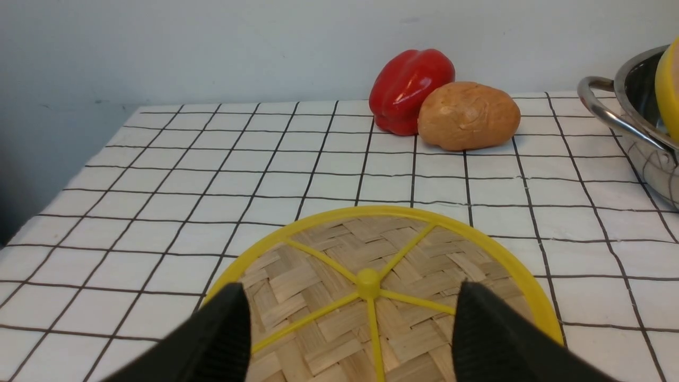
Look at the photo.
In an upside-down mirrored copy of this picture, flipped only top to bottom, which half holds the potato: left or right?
Right
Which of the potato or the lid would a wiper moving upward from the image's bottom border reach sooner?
The lid
